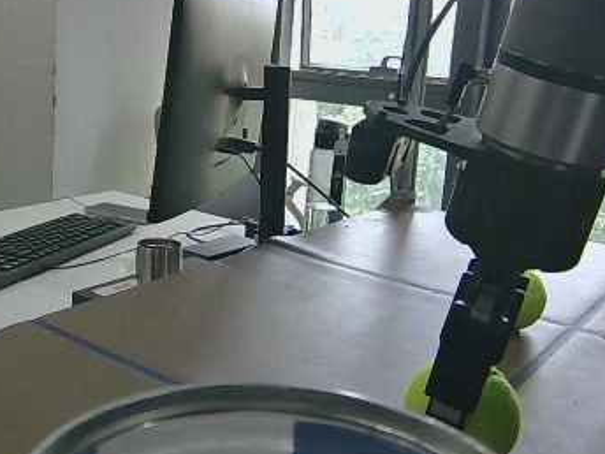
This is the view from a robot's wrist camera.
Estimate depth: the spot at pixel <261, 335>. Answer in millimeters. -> 809 mm
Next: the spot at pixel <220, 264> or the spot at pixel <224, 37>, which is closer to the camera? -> the spot at pixel <220, 264>
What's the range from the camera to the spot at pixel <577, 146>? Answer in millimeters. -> 415 mm
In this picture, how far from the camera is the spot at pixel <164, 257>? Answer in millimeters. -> 1006 mm
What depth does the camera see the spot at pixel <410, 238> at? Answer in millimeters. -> 1223 mm
